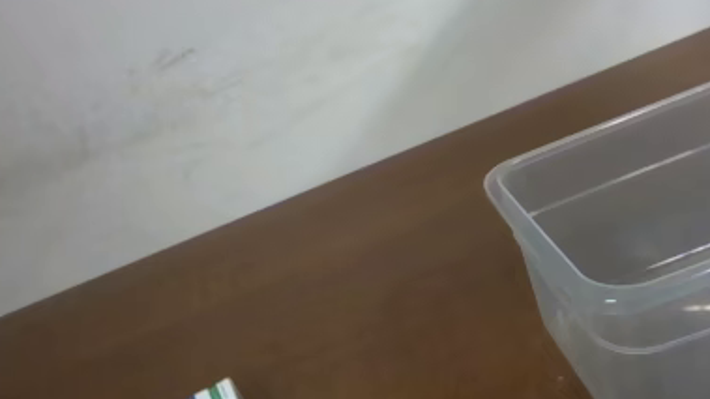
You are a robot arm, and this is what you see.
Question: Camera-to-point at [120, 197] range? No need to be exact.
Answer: From where the picture was taken, the point at [120, 197] is about 0.62 metres away.

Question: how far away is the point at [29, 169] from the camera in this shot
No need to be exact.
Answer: Measured from the camera, the point at [29, 169] is 0.59 metres away.

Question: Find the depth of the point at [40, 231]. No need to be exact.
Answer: The range from the camera to the point at [40, 231] is 0.62 metres.

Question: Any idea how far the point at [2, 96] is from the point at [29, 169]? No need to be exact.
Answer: The distance from the point at [2, 96] to the point at [29, 169] is 0.07 metres.

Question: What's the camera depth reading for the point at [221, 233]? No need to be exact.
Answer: The camera's distance to the point at [221, 233] comes out to 0.62 metres.

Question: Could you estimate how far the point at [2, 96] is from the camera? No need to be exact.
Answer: In camera coordinates, the point at [2, 96] has a depth of 0.57 metres.

